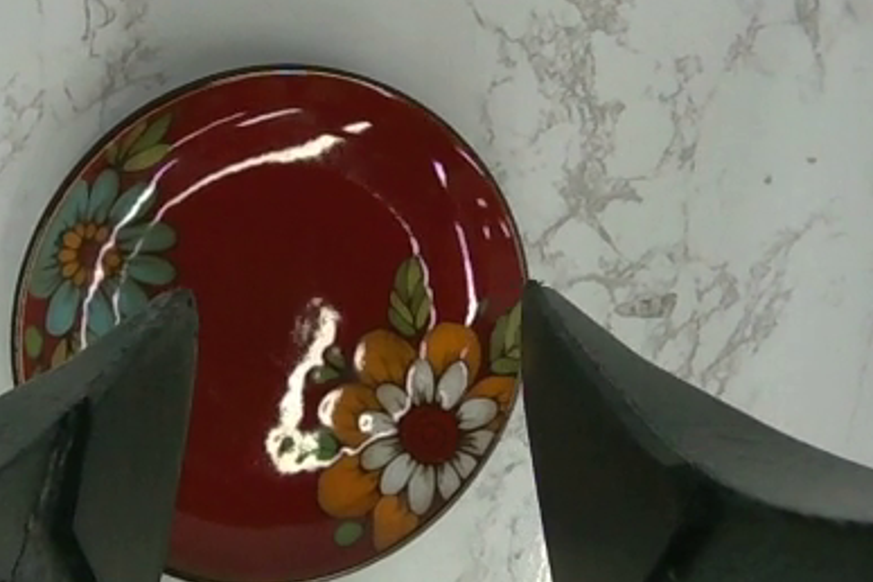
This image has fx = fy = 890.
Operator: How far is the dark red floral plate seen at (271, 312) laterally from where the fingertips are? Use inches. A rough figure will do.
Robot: left 1 inch
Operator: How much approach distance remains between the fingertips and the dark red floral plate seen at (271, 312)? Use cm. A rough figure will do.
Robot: approx. 7 centimeters
